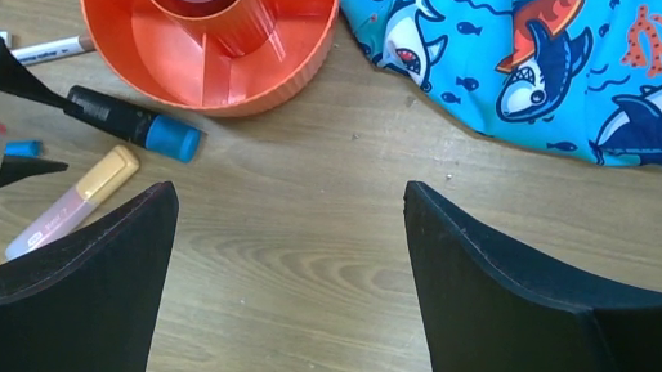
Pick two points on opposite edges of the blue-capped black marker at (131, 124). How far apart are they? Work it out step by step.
Physical size ≈ 2.7 cm
Edges: (125, 141), (138, 106)
Size in pixels = √((138 − 125)² + (141 − 106)²) = 37 px
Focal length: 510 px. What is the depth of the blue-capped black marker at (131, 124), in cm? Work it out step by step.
Distance from the camera = focal length × physical size ÷ size in pixels = 510 × 2.7 ÷ 37 = 37.2 cm
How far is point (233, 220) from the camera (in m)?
0.36
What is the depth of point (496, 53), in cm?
32.7
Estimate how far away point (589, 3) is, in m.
0.31
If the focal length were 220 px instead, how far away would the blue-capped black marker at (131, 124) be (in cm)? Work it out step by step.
Distance from the camera = focal length × physical size ÷ size in pixels = 220 × 2.7 ÷ 37 = 16.1 cm
